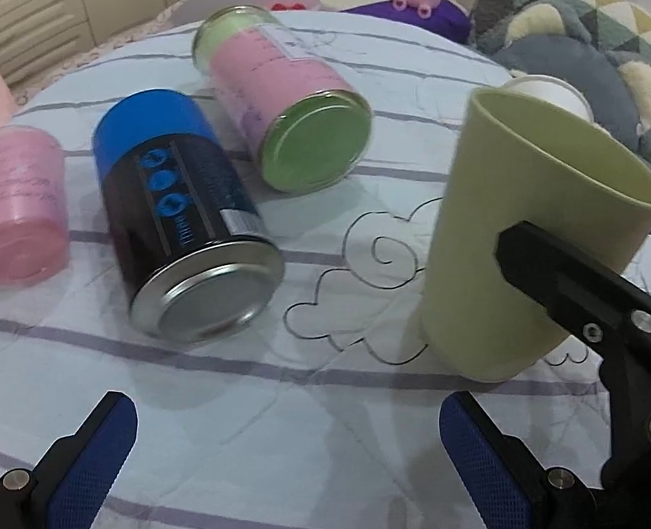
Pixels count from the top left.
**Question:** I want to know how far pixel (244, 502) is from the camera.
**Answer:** 13.1 centimetres

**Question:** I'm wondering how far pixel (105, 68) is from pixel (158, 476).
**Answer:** 32.9 centimetres

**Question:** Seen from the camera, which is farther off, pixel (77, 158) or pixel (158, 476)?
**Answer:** Pixel (77, 158)

